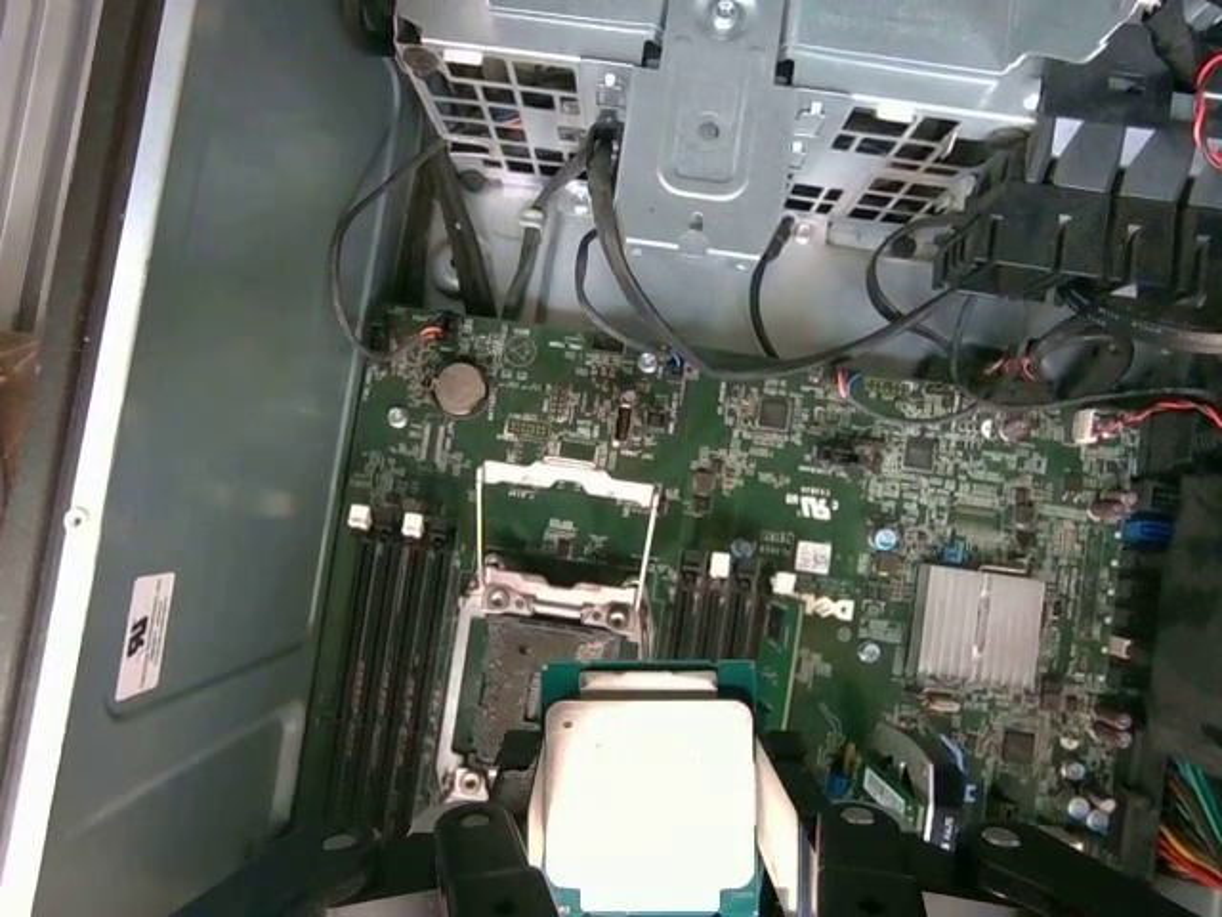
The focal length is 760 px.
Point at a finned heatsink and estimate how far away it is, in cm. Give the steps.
Pixel: (978, 627)
Edges: (914, 622), (1039, 637)
Span in pixels = sqrt((1039 - 914)^2 + (637 - 622)^2) = 126 px
Physical span ≈ 4.6 cm
Depth = focal length * physical span / span in pixels = 760 * 4.6 / 126 = 27.7 cm
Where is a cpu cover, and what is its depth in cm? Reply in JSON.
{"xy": [568, 478], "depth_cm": 29.6}
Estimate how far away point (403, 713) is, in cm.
29.2
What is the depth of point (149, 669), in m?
0.191
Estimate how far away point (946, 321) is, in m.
0.294
